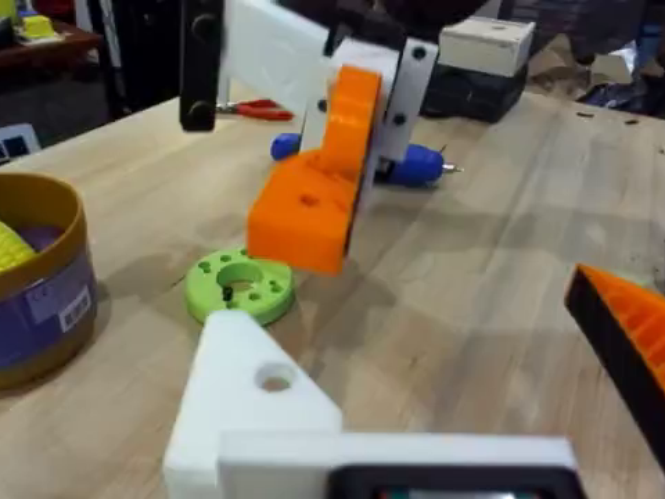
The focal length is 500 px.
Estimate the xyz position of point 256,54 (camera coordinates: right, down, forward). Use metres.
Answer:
(-0.052, -0.134, 0.350)

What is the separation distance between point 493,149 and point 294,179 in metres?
0.553

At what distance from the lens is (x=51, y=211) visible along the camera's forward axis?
0.387m

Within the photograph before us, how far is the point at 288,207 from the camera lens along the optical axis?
0.647 feet

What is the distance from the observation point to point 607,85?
1490 millimetres

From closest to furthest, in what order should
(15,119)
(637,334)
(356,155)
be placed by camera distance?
(637,334)
(356,155)
(15,119)

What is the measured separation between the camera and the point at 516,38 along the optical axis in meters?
0.762

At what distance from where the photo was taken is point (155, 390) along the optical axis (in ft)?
1.131

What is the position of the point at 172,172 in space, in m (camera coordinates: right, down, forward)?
(-0.189, -0.091, 0.600)

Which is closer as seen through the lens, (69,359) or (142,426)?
(142,426)

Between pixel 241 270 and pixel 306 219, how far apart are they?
9.83 inches

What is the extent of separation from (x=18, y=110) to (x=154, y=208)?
3093 mm

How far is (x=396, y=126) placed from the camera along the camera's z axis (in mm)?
309

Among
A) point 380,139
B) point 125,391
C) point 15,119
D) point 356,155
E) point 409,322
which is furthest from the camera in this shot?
point 15,119

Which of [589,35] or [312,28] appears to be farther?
[589,35]

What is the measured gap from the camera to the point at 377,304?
1.395 ft

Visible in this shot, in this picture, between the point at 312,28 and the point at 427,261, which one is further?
the point at 427,261

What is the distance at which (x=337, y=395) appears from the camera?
0.347 meters

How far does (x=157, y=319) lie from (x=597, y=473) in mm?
327

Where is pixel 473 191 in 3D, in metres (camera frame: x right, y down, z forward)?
(0.167, -0.068, 0.596)

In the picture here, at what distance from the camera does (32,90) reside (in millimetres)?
3291

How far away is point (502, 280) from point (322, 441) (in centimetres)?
37.1

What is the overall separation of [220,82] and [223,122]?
0.355m
